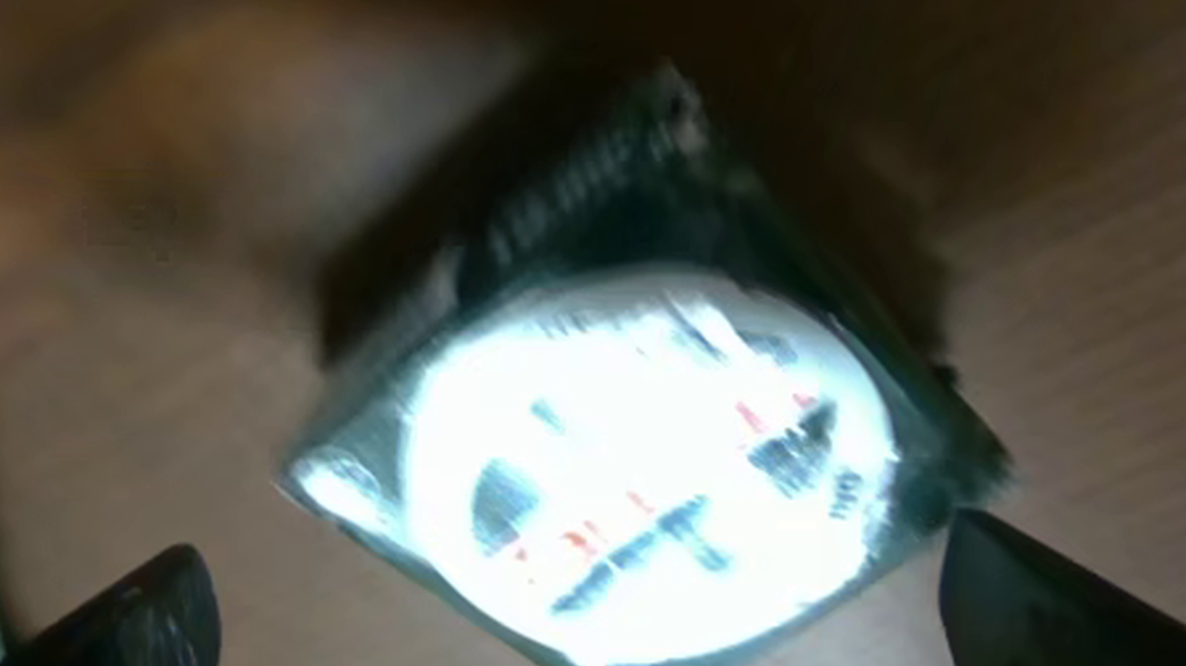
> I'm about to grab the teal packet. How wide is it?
about 6 centimeters
